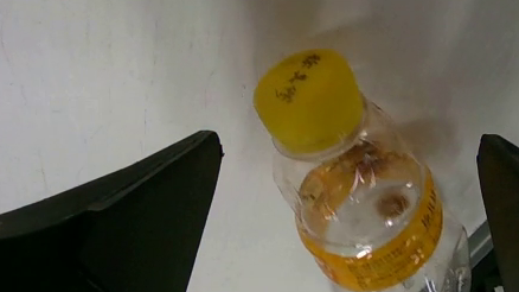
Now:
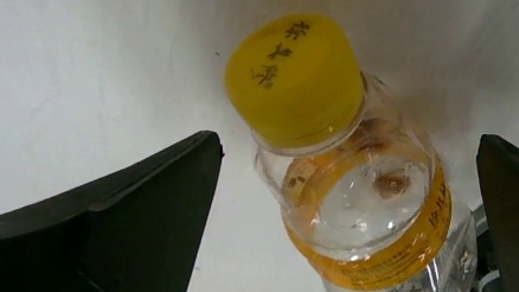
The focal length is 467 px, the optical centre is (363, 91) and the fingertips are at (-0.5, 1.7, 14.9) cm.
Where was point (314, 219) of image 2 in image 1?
[325, 216]
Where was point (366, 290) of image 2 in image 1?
[370, 289]
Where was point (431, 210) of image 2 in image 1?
[423, 213]
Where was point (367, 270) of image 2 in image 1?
[370, 265]
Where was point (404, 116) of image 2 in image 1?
[399, 135]
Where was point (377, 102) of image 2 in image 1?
[375, 123]
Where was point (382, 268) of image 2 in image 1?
[382, 264]
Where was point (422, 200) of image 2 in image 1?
[415, 203]
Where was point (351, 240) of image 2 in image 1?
[356, 236]
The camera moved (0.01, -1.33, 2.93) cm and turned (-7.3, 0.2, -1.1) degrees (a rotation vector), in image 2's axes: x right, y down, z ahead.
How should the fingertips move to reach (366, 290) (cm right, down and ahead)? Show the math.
Same point in image 1: (370, 289)
Lens distortion: small
With the camera's turn undone = (370, 289) rotated by (7.3, -0.2, 1.1) degrees = (365, 222)
Shift in y = 222 - 290 = -68 px
Pixels from centre = 222 - 91 = 131 px
Depth = (focal length × move down - pixels from centre × move ahead) / shift = (467 × (-1.33) - 131 × 2.93) / (-68) = (-621.11 - 383.83) / (-68) = -1004.94 / (-68) = 14.8 cm
Right of the camera = (x - centre x) × depth / focal length = (366 - 363) × 14.8 / 467 = 0.1 cm
Down from the camera = (y - centre y) × depth / focal length = (290 - 91) × 14.8 / 467 = 6.3 cm
From the fingertips = (right, down, depth) - fingertips = (0.1, 6.3, 14.8) - (-0.5, 1.7, 14.9) = (0.6, 4.6, -0.1) cm
Between the fingers? no
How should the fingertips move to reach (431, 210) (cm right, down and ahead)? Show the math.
Same point in image 1: (423, 213)
Lens distortion: small
With the camera's turn undone = (423, 213) rotated by (7.3, -0.2, 1.1) degrees = (418, 152)
Shift in y = 152 - 210 = -58 px
Pixels from centre = 152 - 91 = 61 px
Depth = (focal length × move down - pixels from centre × move ahead) / shift = (467 × (-1.33) - 61 × 2.93) / (-58) = (-621.11 - 178.73) / (-58) = -799.84 / (-58) = 13.8 cm
Right of the camera = (x - centre x) × depth / focal length = (431 - 363) × 13.8 / 467 = 2.0 cm
Down from the camera = (y - centre y) × depth / focal length = (210 - 91) × 13.8 / 467 = 3.5 cm
From the fingertips = (right, down, depth) - fingertips = (2.0, 3.5, 13.8) - (-0.5, 1.7, 14.9) = (2.5, 1.8, -1.1) cm
Between the fingers? maybe
